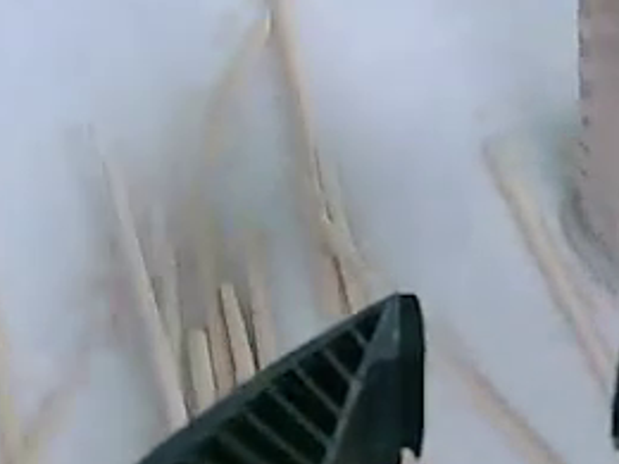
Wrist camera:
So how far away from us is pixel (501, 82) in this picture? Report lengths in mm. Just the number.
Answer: 314
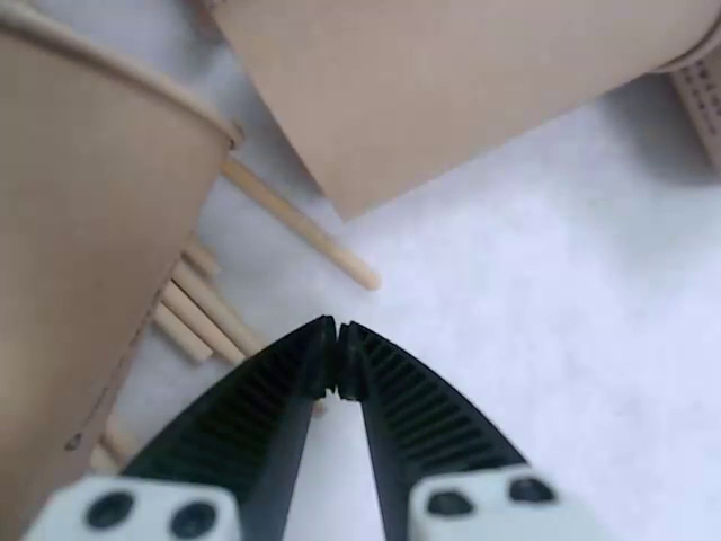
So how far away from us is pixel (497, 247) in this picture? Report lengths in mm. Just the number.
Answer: 152
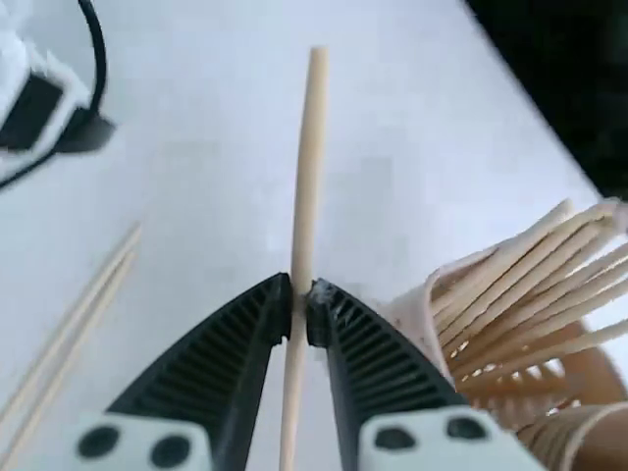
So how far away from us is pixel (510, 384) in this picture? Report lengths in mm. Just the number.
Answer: 249
